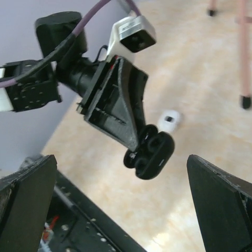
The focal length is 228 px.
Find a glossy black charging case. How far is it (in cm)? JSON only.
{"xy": [151, 155], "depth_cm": 27.8}
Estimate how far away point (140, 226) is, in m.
0.45
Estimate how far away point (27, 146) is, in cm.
83.9
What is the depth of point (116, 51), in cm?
31.1
